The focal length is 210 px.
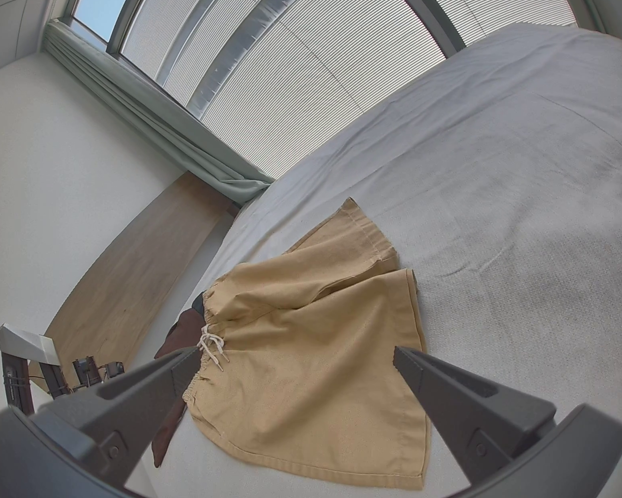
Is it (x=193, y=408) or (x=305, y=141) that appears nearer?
(x=193, y=408)

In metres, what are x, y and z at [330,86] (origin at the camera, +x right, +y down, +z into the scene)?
(0.111, -0.838, 0.908)

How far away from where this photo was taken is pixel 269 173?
128.5 centimetres

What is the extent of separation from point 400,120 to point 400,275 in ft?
1.799

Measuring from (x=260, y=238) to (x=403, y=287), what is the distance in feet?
1.743

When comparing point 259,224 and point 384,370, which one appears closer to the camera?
point 384,370

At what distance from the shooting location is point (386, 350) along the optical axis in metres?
0.179

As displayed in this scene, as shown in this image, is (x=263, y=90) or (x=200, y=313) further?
(x=263, y=90)

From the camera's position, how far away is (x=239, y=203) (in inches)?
56.42

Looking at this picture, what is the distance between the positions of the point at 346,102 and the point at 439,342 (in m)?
1.170

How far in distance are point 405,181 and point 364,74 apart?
917 millimetres

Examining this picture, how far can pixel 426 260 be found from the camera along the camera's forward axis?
0.732 feet

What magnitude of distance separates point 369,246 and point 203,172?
4.086ft

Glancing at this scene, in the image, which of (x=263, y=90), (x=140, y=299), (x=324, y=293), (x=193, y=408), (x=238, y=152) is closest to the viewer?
(x=324, y=293)

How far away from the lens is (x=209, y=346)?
0.412 meters

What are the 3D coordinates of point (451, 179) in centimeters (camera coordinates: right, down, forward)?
(20.6, -10.0, 26.5)

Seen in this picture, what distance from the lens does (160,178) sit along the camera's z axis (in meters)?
1.101

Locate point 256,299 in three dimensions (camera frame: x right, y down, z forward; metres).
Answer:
(-0.090, 0.085, 0.335)

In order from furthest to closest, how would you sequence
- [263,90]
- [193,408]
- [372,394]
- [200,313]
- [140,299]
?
[263,90] → [140,299] → [200,313] → [193,408] → [372,394]

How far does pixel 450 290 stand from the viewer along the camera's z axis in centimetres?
18.2

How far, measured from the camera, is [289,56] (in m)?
0.813

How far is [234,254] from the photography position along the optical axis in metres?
0.806

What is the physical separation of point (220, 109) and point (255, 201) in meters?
0.606
